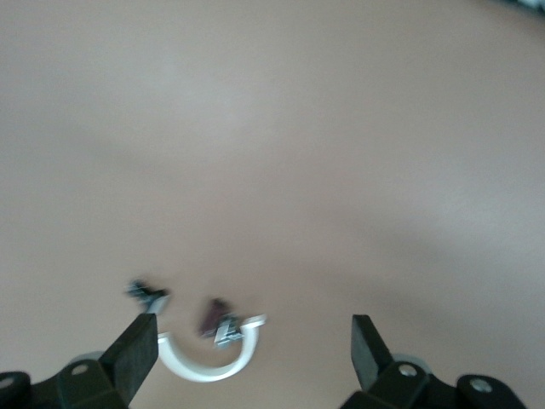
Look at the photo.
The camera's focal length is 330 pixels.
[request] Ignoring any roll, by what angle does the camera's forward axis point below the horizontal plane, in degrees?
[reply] Around 80 degrees
